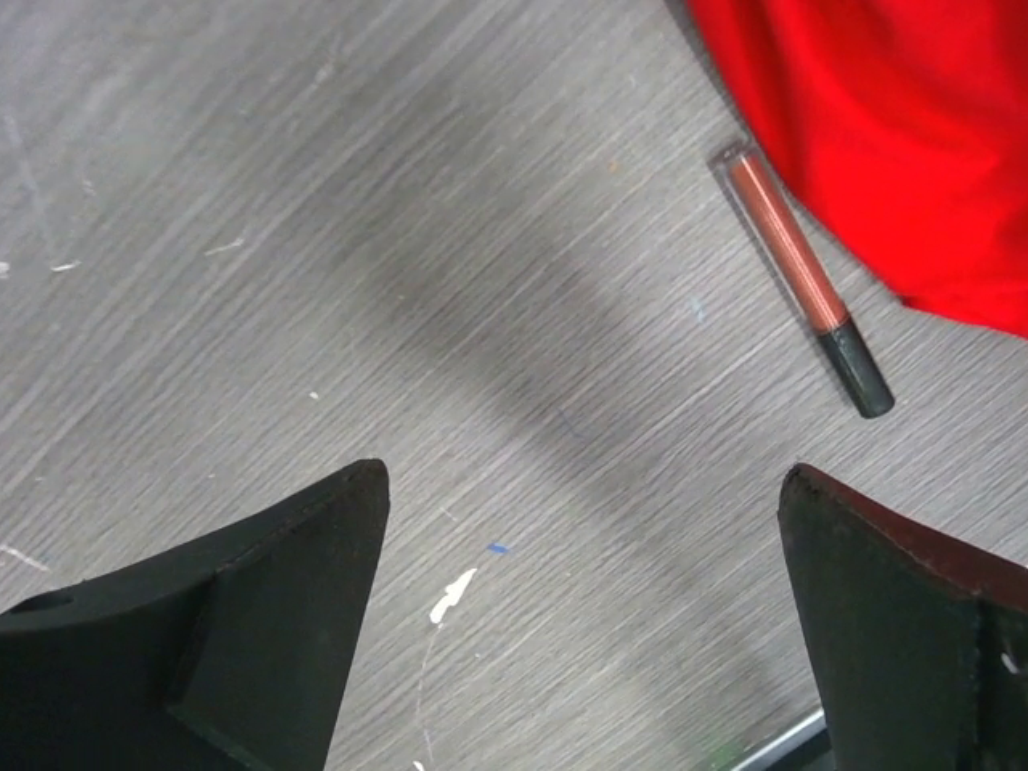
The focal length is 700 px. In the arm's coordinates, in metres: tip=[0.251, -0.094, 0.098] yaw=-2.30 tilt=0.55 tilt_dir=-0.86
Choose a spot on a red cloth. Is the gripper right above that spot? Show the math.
Red cloth: pixel (1023, 145)
Going straight down, the gripper lands at: (562, 361)
Error right in the image: about 0.119 m
Error up in the image: about 0.068 m
Image right, in the arm's axes = (cos(yaw), sin(yaw)) = (cos(-2.30), sin(-2.30)) = (-0.666, -0.746)
Image up, in the arm's axes = (-sin(yaw), cos(yaw)) = (0.746, -0.666)
Move = error right * image right + error up * image up = 0.119 * (-0.666, -0.746) + 0.068 * (0.746, -0.666) = (-0.029, -0.134) m
New position = tip + move = (0.251, -0.094) + (-0.029, -0.134) = (0.222, -0.228) m
Distance to move = sqrt((-0.029)^2 + (-0.134)^2) = 0.137 m
Lined up (within 0.02 m)? 0.137 >= 0.02, so no
